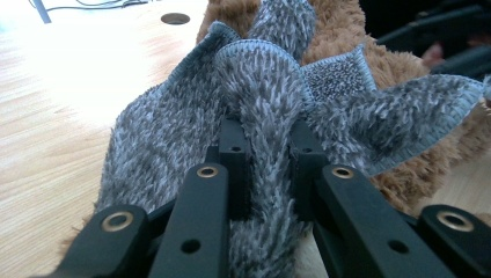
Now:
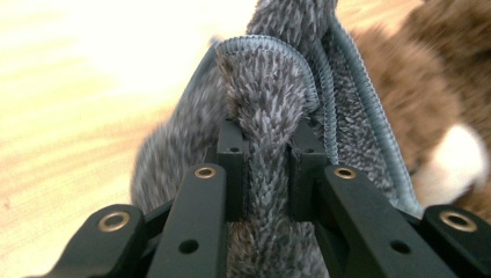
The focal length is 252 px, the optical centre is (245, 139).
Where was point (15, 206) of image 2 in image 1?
out of view
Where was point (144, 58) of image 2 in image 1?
[44, 104]
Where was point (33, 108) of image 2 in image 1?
out of view
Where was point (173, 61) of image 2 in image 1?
[74, 103]
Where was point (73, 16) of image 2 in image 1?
out of view
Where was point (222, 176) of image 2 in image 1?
on the gripper
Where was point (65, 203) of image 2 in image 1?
out of view
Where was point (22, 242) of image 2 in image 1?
out of view
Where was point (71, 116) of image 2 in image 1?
out of view
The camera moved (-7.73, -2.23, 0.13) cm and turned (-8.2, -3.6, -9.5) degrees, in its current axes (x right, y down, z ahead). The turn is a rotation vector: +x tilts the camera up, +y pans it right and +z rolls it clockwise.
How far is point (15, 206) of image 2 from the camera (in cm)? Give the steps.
Match in image 1: out of view, so can't triangulate
Depth ≈ 17.0 cm
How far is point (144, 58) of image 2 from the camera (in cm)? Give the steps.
Match in image 1: (44, 104)
Lens distortion: small
With the camera's turn undone = (44, 104) rotated by (8.2, 3.6, 9.5) degrees = (73, 37)
Shift in x = 73 - 144 = -71 px
Pixels from centre = 73 - 245 = -172 px
Depth = (focal length * move right - pixels from centre * move ahead) / shift = (252 * (-7.73) - (-172) * 0.13) / (-71) = (-1947.96 - (-22.36)) / (-71) = -1925.6 / (-71) = 27.1 cm
